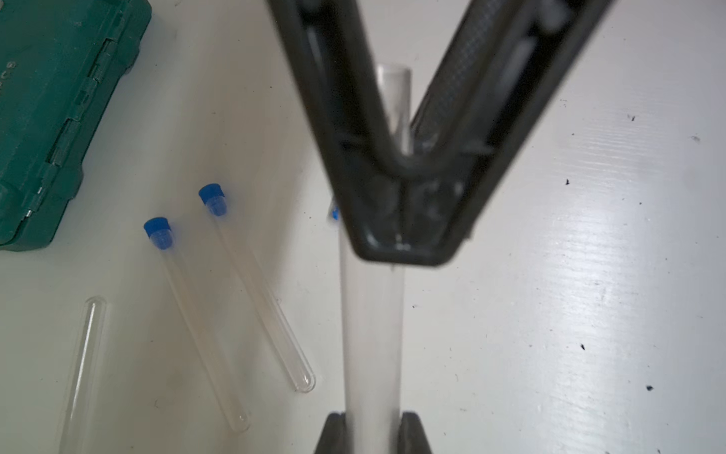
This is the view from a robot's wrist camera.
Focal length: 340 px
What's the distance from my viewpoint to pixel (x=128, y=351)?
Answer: 24.8 centimeters
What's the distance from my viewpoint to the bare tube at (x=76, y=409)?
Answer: 24.2 centimeters
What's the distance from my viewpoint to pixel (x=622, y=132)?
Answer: 23.5 centimeters
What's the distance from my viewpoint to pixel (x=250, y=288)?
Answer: 24.6 centimeters
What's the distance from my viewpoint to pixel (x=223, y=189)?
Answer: 27.3 centimeters
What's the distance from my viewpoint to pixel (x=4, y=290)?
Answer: 28.0 centimeters
